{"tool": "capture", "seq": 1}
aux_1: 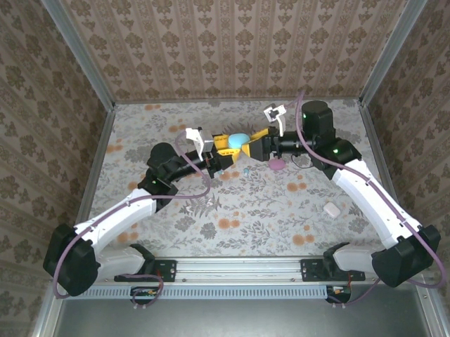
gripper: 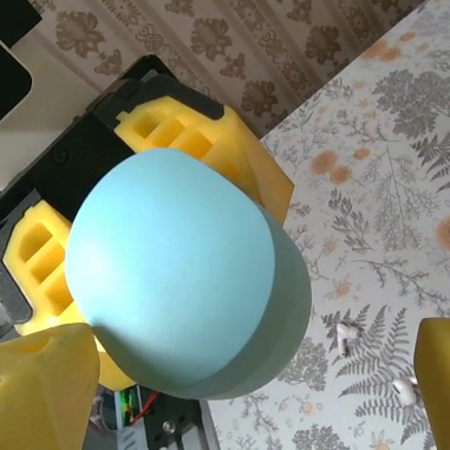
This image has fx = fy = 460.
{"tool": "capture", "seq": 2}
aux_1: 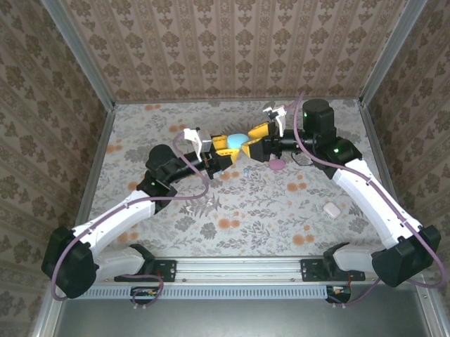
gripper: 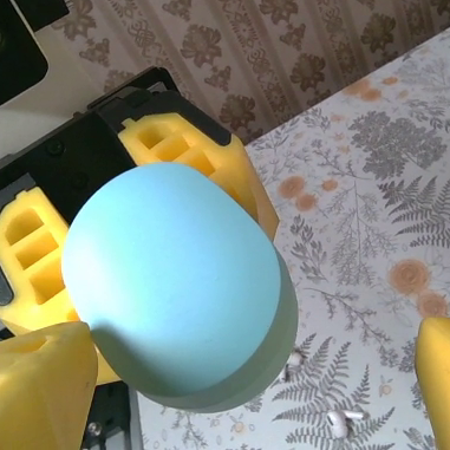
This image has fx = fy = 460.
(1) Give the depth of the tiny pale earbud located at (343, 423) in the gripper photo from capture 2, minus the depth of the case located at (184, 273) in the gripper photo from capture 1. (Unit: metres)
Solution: 0.310 m
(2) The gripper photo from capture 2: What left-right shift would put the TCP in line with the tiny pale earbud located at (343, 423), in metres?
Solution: 0.080 m to the right
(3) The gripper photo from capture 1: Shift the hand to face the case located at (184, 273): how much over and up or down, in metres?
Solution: 0.013 m to the left, 0.019 m up
